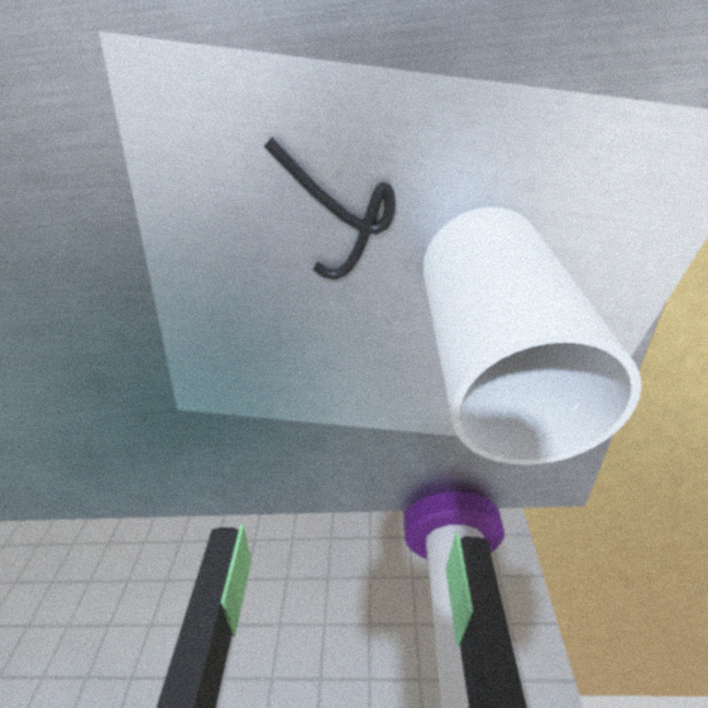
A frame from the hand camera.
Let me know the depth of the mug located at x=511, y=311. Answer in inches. about 6.2 inches
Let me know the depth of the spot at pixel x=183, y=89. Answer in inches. about 8.0 inches
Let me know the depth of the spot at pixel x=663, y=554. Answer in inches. about 86.5 inches
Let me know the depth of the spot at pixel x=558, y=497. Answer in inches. about 15.3 inches
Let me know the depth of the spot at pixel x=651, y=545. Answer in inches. about 84.7 inches
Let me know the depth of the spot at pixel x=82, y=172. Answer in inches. about 8.9 inches
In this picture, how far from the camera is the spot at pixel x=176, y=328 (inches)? about 11.3 inches
